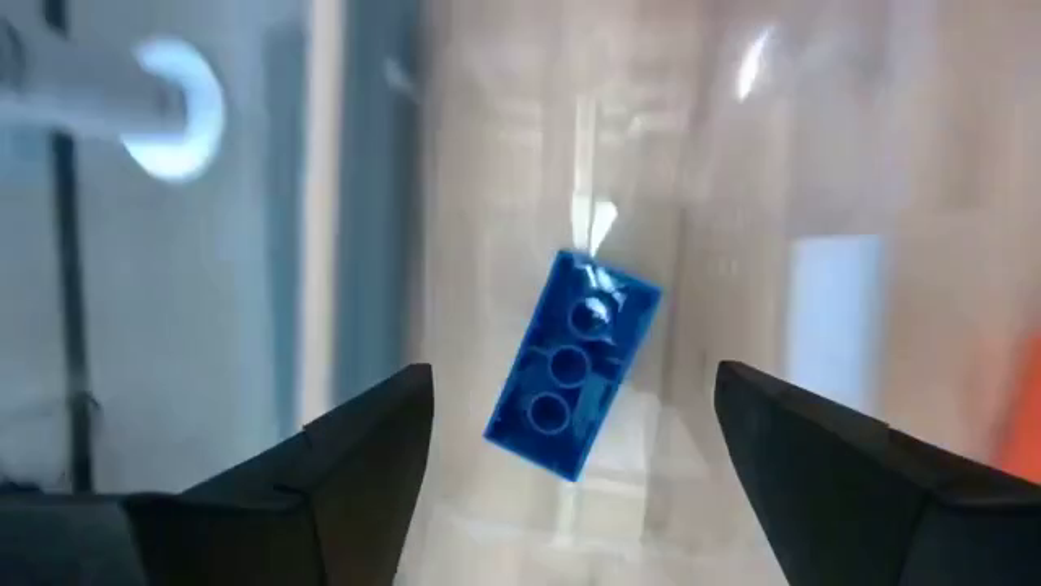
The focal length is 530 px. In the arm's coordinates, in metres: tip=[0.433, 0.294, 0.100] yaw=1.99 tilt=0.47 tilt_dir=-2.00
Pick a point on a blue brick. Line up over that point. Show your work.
Blue brick: pixel (573, 365)
Spot straight below the gripper: (613, 363)
Gap right in the image ≈ -0.012 m
Gap up in the image ≈ -0.001 m
Image right, in the arm's axes = (cos(yaw), sin(yaw)) = (cos(1.99), sin(1.99)) = (-0.407, 0.913)
Image up, in the arm's axes = (-sin(yaw), cos(yaw)) = (-0.913, -0.407)
Move = gap right × image right + gap up × image up = -0.012 × (-0.407, 0.913) + (-0.001) × (-0.913, -0.407) = (0.006, -0.011) m
Goal = tip + move = (0.433, 0.294) + (0.006, -0.011) = (0.439, 0.283) m
Distance to move = √(0.006² + (-0.011)²) = 0.013 m
Lined up before the move (within 0.02 m)? 0.013 < 0.02, so yes
